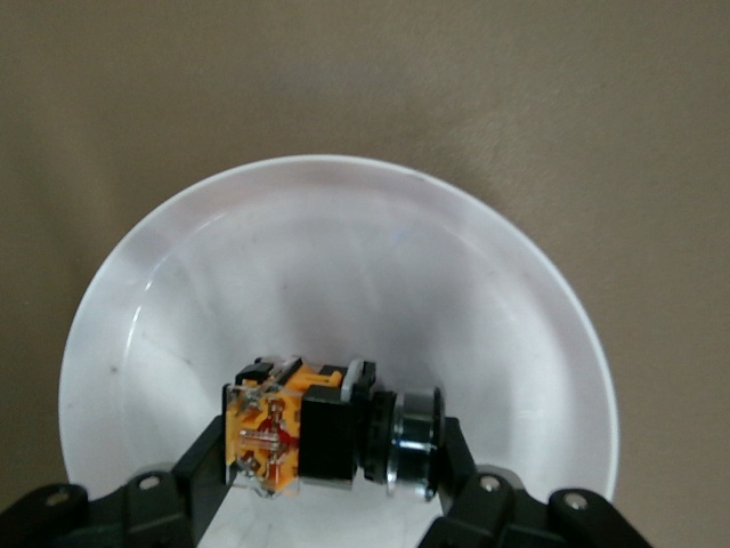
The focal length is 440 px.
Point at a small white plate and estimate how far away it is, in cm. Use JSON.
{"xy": [331, 259], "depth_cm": 15.3}
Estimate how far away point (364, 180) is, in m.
0.143
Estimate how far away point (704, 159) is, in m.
0.141
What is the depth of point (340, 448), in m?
0.113
